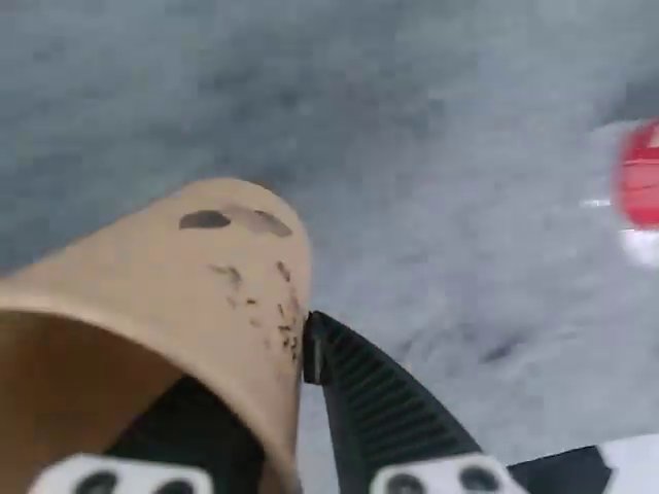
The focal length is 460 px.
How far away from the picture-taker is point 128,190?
0.20 meters

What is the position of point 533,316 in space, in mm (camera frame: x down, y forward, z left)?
(44, 299, -125)

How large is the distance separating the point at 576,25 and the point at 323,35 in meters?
0.16

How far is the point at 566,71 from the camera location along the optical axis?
275 millimetres

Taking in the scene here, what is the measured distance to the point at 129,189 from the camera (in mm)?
202

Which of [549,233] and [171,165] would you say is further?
[549,233]

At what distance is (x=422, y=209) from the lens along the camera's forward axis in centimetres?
25.6

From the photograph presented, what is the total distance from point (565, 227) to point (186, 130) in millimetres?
231

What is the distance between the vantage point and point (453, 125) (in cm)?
25.4

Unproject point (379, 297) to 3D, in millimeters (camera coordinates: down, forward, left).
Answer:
(28, 257, -22)

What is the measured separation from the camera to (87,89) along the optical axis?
0.622 feet

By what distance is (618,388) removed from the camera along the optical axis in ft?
1.11

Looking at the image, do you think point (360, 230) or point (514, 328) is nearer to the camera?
point (360, 230)

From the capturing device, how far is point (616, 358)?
333 mm

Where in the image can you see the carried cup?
(175, 268)

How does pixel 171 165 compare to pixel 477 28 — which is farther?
pixel 477 28

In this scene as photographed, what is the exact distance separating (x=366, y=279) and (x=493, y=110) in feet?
0.39
